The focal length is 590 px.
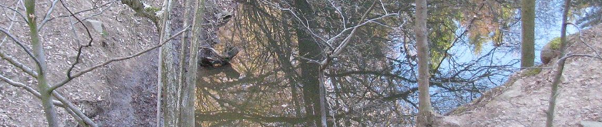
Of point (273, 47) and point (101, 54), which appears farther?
point (273, 47)

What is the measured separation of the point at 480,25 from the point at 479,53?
1.57 meters

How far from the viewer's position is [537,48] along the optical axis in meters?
12.4

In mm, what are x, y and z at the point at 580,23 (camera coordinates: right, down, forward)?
(6240, -896, 13561)

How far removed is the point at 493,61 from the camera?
12174 millimetres

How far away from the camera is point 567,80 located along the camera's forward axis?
7.39 m

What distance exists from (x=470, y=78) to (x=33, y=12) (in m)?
8.89

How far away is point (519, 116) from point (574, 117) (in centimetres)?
57

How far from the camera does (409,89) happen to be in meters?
10.7

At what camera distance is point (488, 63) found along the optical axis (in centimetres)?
1201

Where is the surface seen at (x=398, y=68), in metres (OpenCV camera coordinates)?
(1.89, 0.10, 11.61)

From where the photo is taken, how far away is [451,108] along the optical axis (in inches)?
367

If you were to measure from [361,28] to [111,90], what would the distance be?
19.3 ft

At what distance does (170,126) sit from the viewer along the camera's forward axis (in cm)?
466

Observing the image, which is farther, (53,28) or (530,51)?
(53,28)

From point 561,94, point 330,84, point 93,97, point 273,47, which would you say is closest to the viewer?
point 561,94

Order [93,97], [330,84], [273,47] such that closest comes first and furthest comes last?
[93,97], [330,84], [273,47]

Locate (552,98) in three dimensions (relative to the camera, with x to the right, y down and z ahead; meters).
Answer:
(1.73, 0.24, 4.18)

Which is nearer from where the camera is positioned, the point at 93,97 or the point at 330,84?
the point at 93,97

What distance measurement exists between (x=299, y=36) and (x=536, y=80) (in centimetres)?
635

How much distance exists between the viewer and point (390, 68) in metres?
11.6

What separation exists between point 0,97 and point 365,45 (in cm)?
699

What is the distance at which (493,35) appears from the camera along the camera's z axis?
13454mm
